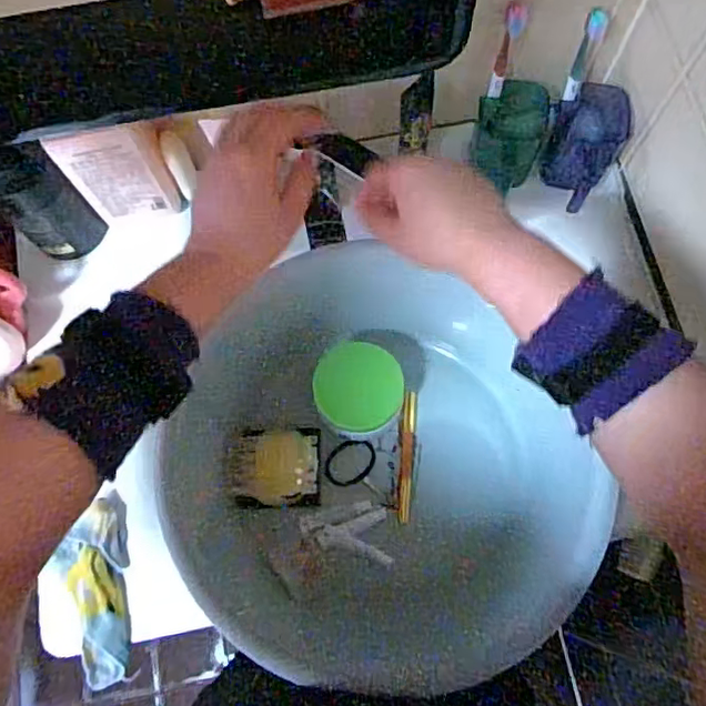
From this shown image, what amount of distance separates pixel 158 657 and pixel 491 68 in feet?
2.29

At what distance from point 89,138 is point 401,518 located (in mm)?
478

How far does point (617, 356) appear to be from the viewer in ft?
1.20

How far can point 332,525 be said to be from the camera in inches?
25.95

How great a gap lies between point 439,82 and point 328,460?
41.8 centimetres

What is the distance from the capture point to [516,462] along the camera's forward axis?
0.67 metres

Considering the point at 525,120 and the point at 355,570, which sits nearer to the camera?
the point at 355,570

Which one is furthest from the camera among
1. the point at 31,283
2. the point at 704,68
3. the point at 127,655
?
the point at 31,283

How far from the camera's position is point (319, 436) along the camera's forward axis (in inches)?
27.21

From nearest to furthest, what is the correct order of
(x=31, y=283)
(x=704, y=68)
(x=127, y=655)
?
(x=704, y=68)
(x=127, y=655)
(x=31, y=283)

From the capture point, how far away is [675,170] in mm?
650

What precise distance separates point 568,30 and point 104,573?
2.341ft

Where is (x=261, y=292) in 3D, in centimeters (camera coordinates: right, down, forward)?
(-9.7, -6.4, 69.3)

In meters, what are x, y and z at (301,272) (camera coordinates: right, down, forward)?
(-0.056, -0.087, 0.705)

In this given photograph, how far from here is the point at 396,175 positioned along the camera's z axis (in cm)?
44.2

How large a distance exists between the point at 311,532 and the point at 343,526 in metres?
0.03

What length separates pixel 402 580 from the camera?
24.42 inches

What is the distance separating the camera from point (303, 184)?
657mm

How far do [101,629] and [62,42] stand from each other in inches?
21.19

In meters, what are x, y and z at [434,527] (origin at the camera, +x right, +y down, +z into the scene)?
(0.082, 0.176, 0.656)

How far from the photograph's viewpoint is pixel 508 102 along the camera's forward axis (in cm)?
70.0

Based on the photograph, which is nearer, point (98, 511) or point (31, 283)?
point (98, 511)

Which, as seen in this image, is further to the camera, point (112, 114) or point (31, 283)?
point (31, 283)
